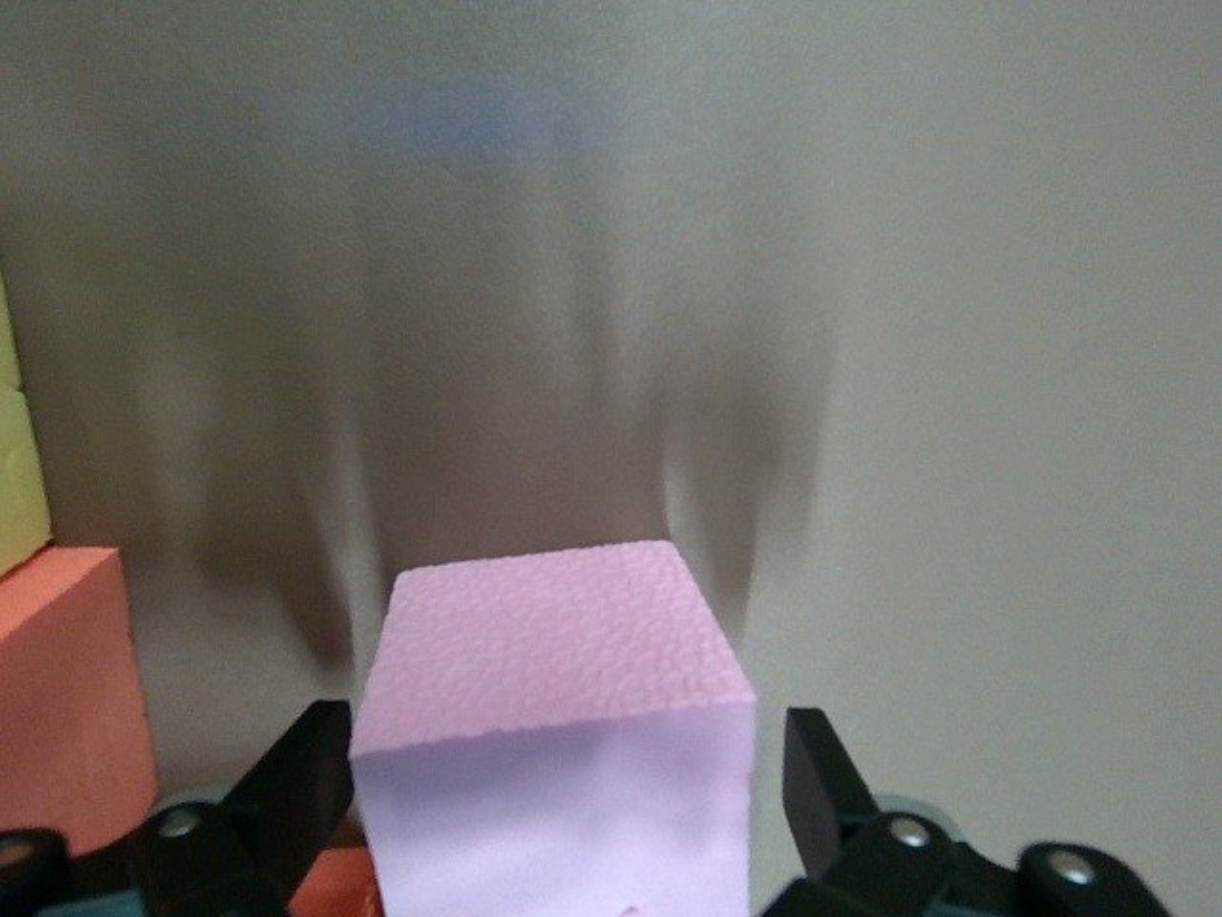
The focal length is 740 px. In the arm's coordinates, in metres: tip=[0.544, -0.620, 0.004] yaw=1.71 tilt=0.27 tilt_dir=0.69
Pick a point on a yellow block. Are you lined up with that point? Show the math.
Yellow block: at (23, 497)
Spot straight below the gripper: (566, 713)
Error right in the image ≈ -0.098 m
Error up in the image ≈ 0.064 m
Image right, in the arm's axes = (cos(yaw), sin(yaw)) = (cos(1.71), sin(1.71)) = (-0.139, 0.990)
Image up, in the arm's axes = (-sin(yaw), cos(yaw)) = (-0.990, -0.139)
Move = error right × image right + error up × image up = -0.098 × (-0.139, 0.990) + 0.064 × (-0.990, -0.139) = (-0.050, -0.106) m
New position = tip + move = (0.544, -0.620) + (-0.050, -0.106) = (0.494, -0.726) m
Distance to move = √((-0.050)² + (-0.106)²) = 0.117 m
Lined up (within 0.02 m)? 0.117 ≥ 0.02, so no
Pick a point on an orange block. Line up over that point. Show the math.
Orange block: at (79, 774)
Spot straight below the gripper: (566, 713)
Error right in the image ≈ -0.092 m
Error up in the image ≈ 0.015 m, ignoring height (the point only appears below the landing spot because of the viewpoint)
Image right, in the arm's axes = (cos(yaw), sin(yaw)) = (cos(1.71), sin(1.71)) = (-0.139, 0.990)
Image up, in the arm's axes = (-sin(yaw), cos(yaw)) = (-0.990, -0.139)
Move = error right × image right + error up × image up = -0.092 × (-0.139, 0.990) + 0.015 × (-0.990, -0.139) = (-0.002, -0.093) m
New position = tip + move = (0.544, -0.620) + (-0.002, -0.093) = (0.542, -0.713) m
Distance to move = √((-0.002)² + (-0.093)²) = 0.093 m
Lined up already (within 0.02 m)? 0.093 ≥ 0.02, so no
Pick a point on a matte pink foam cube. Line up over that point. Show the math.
Matte pink foam cube: at (554, 736)
Spot straight below the gripper: (566, 713)
Error right in the image ≈ -0.004 m
Error up in the image ≈ 0.040 m, ignoring height (the point only appears below the landing spot because of the viewpoint)
Image right, in the arm's axes = (cos(yaw), sin(yaw)) = (cos(1.71), sin(1.71)) = (-0.139, 0.990)
Image up, in the arm's axes = (-sin(yaw), cos(yaw)) = (-0.990, -0.139)
Move = error right × image right + error up × image up = -0.004 × (-0.139, 0.990) + 0.040 × (-0.990, -0.139) = (-0.039, -0.010) m
New position = tip + move = (0.544, -0.620) + (-0.039, -0.010) = (0.505, -0.630) m
Distance to move = √((-0.039)² + (-0.010)²) = 0.040 m
Lined up already (within 0.02 m)? 0.040 ≥ 0.02, so no
